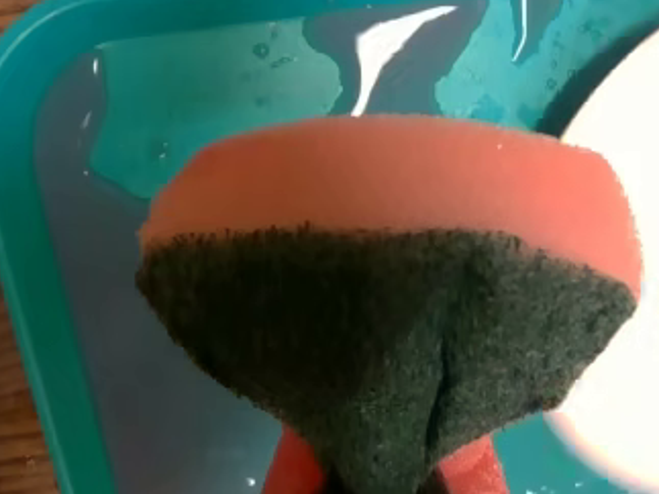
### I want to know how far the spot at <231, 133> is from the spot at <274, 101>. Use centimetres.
around 1.8 centimetres

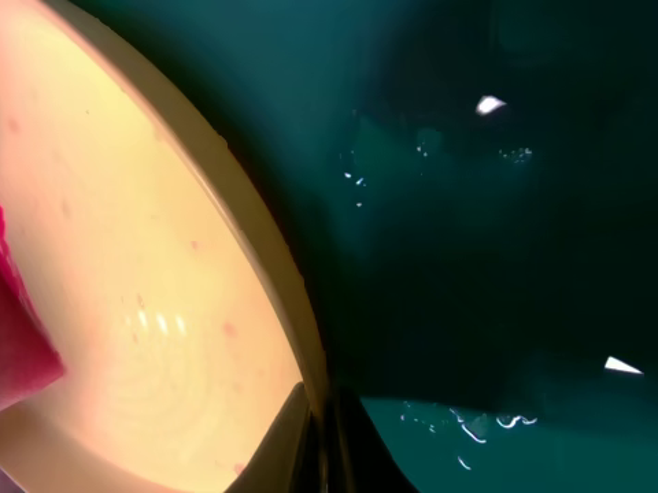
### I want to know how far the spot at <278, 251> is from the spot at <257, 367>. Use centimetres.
around 3.7 centimetres

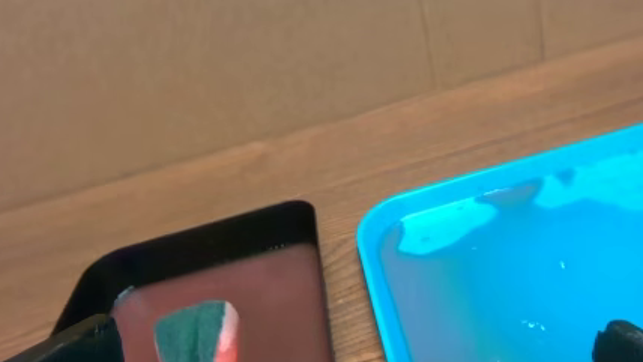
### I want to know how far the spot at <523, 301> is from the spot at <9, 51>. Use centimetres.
around 59.8 centimetres

